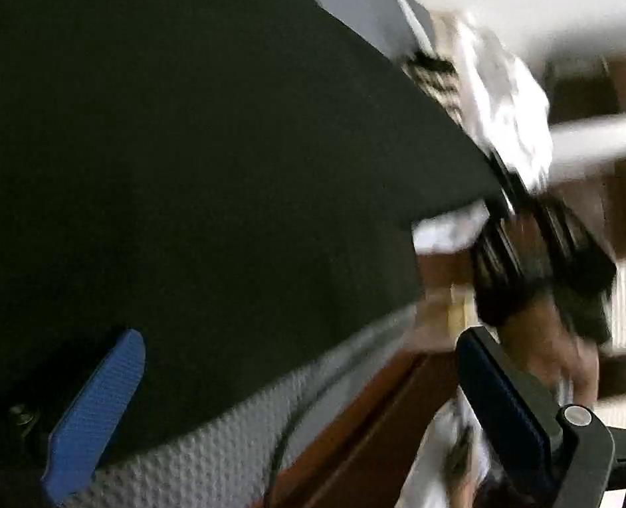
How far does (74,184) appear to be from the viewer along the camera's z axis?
0.11 meters

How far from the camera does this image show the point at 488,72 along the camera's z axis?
1.02m

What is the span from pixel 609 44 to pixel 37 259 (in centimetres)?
150.8

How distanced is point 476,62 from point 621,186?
2.52 meters

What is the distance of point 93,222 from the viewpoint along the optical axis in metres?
0.12

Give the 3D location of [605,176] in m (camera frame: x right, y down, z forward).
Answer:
(2.461, -0.581, 2.757)

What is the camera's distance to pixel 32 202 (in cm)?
10.1

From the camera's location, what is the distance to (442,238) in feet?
3.50

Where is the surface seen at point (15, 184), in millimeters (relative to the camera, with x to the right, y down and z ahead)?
(-87, -18, 96)

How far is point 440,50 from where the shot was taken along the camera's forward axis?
82.1 centimetres

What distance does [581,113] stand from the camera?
124.7 cm

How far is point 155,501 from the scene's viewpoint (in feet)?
0.48

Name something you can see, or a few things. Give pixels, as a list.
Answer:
- grey textured mat (191, 467)
